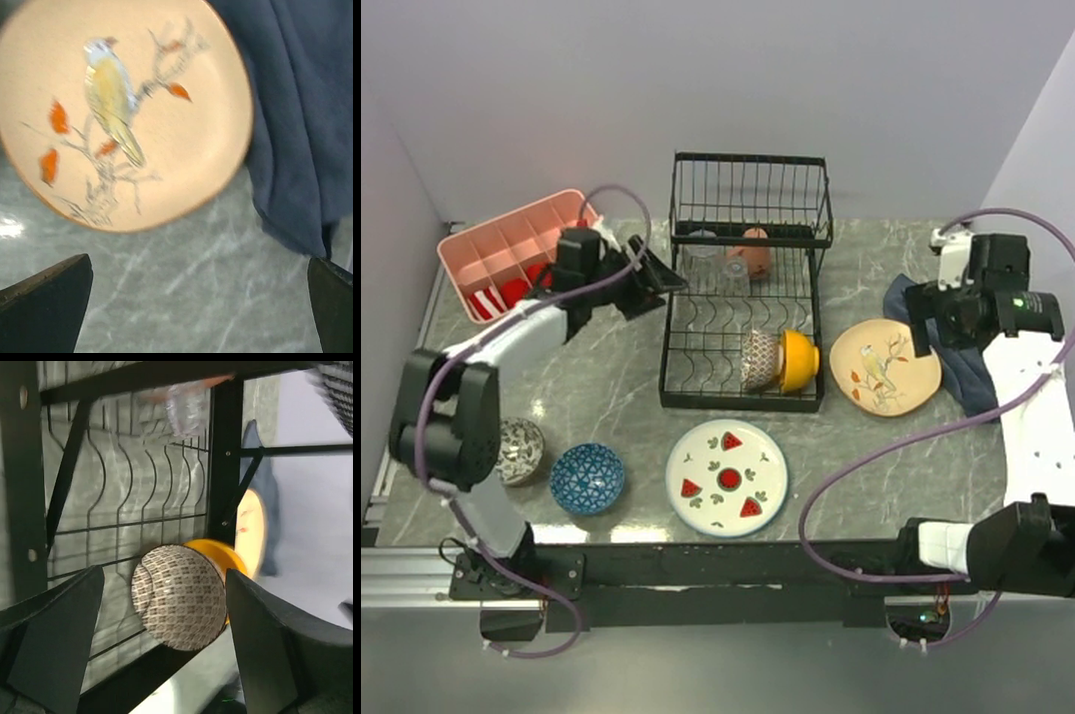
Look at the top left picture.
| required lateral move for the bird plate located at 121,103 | left |
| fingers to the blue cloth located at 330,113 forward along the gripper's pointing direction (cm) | 21.5 |
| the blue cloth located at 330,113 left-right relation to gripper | right |
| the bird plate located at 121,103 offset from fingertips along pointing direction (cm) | 19.2 |
